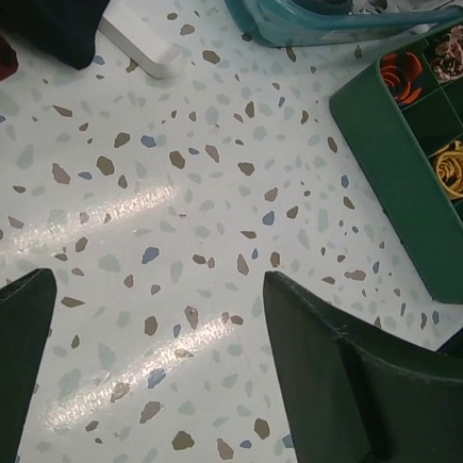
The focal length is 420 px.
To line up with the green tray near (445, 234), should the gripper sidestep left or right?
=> Right
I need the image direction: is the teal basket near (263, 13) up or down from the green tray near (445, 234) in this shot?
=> Up
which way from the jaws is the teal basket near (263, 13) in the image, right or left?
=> Right
